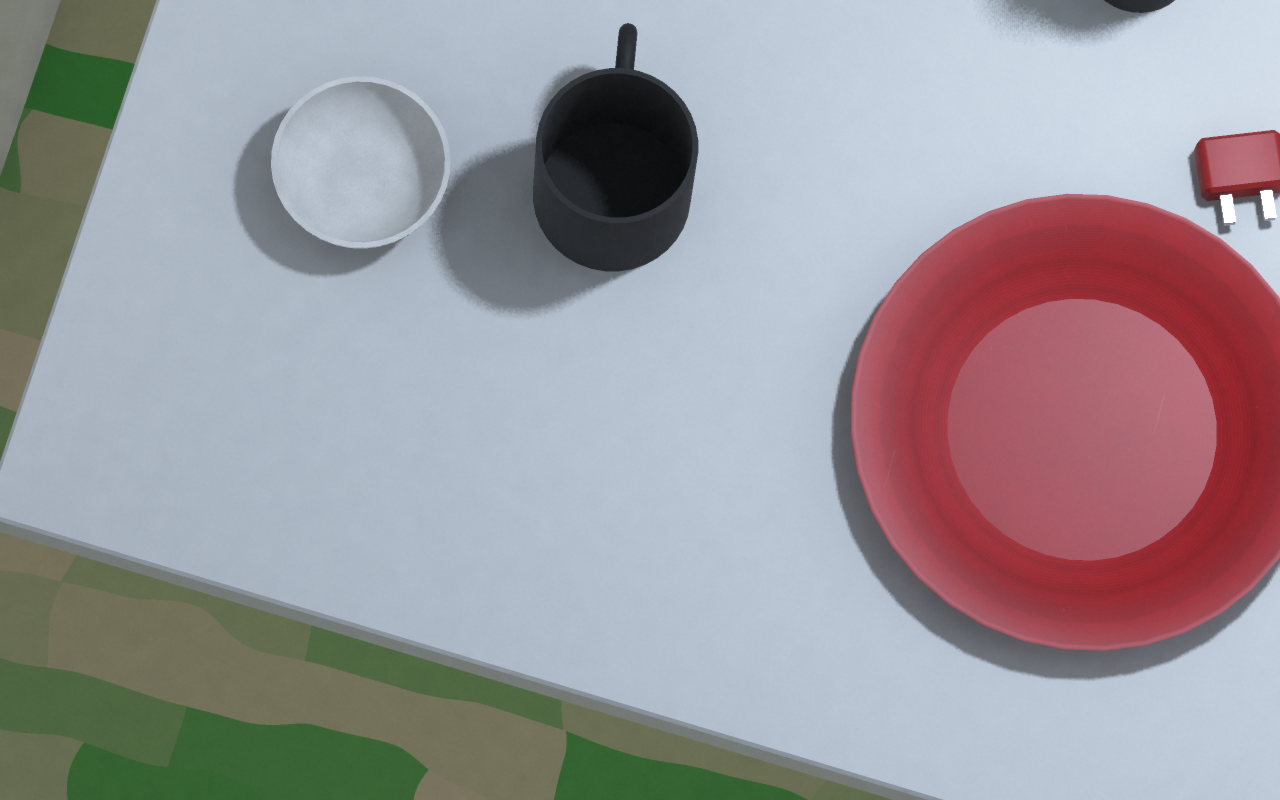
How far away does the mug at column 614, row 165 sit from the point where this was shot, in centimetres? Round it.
The estimated depth of the mug at column 614, row 165 from the camera is 307cm.
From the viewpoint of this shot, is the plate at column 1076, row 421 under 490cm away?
yes
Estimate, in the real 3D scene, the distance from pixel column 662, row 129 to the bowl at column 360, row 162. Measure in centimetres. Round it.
As the crow flies, pixel column 662, row 129 to the bowl at column 360, row 162 is 16cm.
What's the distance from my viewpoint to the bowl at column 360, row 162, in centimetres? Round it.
Looking through the camera, the bowl at column 360, row 162 is about 307cm away.
